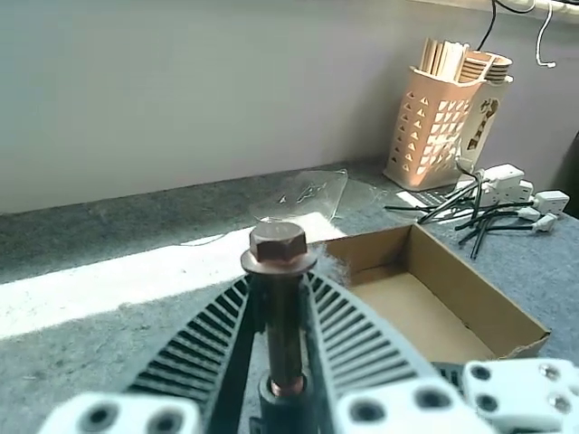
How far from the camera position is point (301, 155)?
60.1 centimetres

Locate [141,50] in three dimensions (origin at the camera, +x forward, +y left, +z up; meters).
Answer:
(0.413, 0.150, 0.168)

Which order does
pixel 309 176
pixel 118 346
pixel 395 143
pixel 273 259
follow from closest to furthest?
1. pixel 273 259
2. pixel 118 346
3. pixel 309 176
4. pixel 395 143

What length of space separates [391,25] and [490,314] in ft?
1.35

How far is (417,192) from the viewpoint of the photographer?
23.38 inches

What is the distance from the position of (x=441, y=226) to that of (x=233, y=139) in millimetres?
288

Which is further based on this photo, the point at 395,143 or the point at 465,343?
the point at 395,143

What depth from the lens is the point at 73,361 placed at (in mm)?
285

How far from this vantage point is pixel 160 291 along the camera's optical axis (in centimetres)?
35.4

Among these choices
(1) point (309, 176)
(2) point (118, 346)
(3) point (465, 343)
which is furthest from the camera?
(1) point (309, 176)

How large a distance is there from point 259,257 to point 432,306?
0.32 m

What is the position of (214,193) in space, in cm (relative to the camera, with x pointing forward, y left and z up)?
(51.2, 9.5, 2.8)

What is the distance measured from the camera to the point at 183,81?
452mm

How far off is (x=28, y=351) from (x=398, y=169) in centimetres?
49.6

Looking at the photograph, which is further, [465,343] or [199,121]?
[199,121]

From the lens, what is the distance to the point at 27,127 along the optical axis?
15.49 inches

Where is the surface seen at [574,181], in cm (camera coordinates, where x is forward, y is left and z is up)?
(117.4, -82.0, 10.1)

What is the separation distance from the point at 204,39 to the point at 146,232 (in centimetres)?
21.6

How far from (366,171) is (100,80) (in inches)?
15.25

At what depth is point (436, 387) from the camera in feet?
0.26

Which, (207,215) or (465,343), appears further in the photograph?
(207,215)

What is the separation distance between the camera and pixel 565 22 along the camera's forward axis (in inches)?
29.41

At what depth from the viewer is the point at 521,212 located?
1.828 feet
